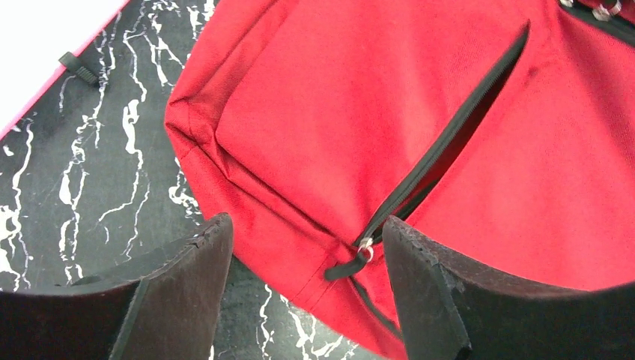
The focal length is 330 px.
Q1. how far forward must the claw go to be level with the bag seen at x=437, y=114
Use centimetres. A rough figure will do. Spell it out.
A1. Eleven centimetres.

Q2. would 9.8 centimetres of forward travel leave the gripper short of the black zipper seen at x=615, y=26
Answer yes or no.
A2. Yes.

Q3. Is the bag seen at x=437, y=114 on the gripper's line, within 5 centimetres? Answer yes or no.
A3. No.

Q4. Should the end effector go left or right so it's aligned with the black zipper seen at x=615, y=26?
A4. Right.

